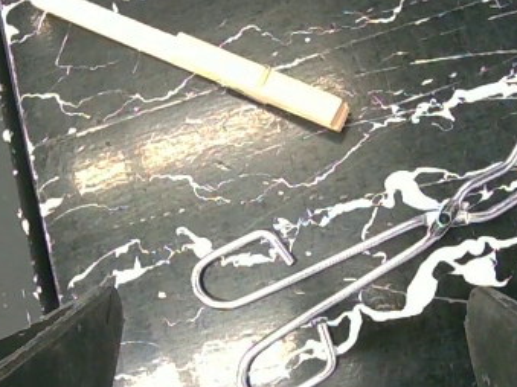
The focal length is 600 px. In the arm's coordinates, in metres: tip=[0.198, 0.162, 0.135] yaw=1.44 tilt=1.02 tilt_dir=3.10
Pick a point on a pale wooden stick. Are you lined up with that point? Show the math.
Pale wooden stick: pixel (270, 87)
Where the gripper would land if lowered straight down: (338, 304)
Error right in the picture ≈ -0.027 m
Error up in the picture ≈ 0.098 m
Picture right, in the arm's axes = (cos(yaw), sin(yaw)) = (cos(1.44), sin(1.44)) = (0.130, 0.991)
Picture up, in the arm's axes = (-sin(yaw), cos(yaw)) = (-0.991, 0.130)
Move = error right × picture right + error up × picture up = -0.027 × (0.130, 0.991) + 0.098 × (-0.991, 0.130) = (-0.101, -0.014) m
Goal = tip + move = (0.198, 0.162) + (-0.101, -0.014) = (0.097, 0.148) m
Distance to move = √((-0.101)² + (-0.014)²) = 0.102 m
Lined up (within 0.02 m)? 0.102 ≥ 0.02, so no
